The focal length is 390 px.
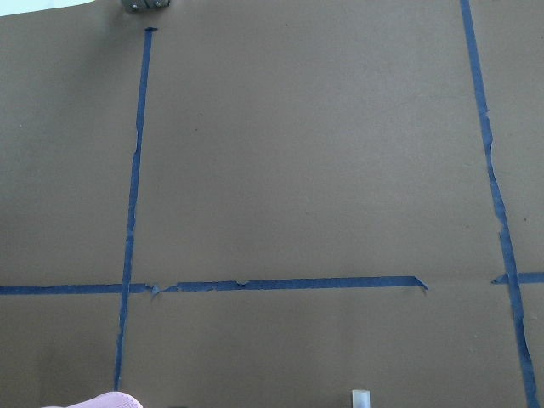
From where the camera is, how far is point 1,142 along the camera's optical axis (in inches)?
20.44

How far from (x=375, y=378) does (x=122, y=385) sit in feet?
0.84

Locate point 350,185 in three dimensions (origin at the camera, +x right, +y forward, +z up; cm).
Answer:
(8.5, 42.8, 1.8)

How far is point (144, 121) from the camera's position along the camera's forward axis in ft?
1.62

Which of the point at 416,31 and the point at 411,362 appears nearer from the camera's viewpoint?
the point at 411,362

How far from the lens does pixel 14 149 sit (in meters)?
0.51

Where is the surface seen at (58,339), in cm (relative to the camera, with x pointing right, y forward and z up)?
(-23.6, 43.0, -15.0)

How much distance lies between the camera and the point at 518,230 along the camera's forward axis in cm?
38.8

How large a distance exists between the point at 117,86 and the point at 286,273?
330 millimetres

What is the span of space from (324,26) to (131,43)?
0.26 meters

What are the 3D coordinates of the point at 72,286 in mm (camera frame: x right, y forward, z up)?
(-227, 445, -95)

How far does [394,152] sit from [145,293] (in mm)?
313

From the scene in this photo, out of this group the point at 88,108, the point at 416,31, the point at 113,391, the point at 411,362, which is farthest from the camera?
the point at 88,108

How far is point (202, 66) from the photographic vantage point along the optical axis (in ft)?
1.65

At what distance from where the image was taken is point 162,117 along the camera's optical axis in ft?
1.61

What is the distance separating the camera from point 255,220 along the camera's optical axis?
434 mm

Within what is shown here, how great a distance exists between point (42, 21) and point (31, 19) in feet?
0.07

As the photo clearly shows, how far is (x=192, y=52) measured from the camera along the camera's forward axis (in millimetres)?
511

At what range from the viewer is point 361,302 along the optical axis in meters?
0.39

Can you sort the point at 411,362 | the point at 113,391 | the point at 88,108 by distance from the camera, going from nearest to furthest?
1. the point at 411,362
2. the point at 113,391
3. the point at 88,108

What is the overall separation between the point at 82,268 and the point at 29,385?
0.437ft

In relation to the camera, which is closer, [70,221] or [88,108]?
[70,221]

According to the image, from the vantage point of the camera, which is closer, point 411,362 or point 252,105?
point 411,362
